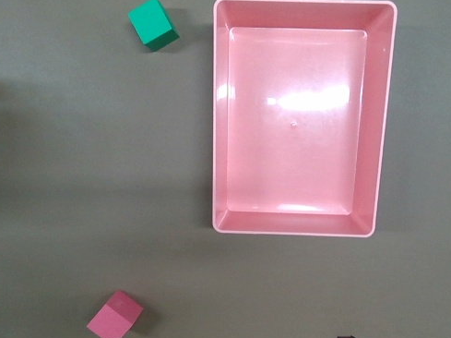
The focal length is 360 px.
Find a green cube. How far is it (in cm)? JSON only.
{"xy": [149, 20], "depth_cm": 51.6}
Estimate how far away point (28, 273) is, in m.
0.67
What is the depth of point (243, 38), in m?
0.56
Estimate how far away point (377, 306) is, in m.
0.66
